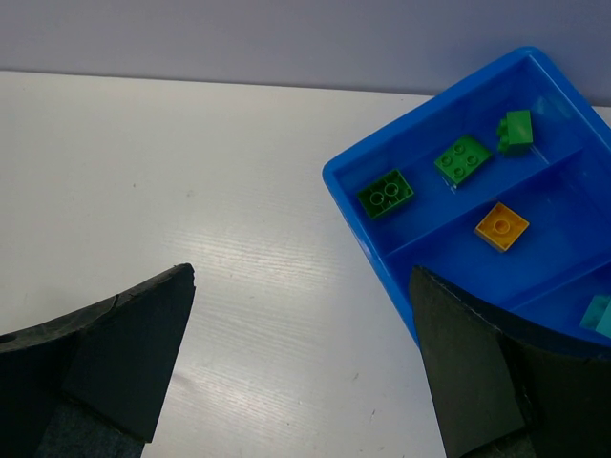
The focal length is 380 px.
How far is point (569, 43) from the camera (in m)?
0.292
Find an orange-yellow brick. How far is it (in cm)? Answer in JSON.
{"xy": [501, 226], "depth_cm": 32.9}
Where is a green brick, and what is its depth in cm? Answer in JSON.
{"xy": [391, 191], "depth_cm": 36.9}
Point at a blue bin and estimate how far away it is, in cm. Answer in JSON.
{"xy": [548, 277], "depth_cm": 33.0}
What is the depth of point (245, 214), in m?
0.424
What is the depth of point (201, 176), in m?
0.448
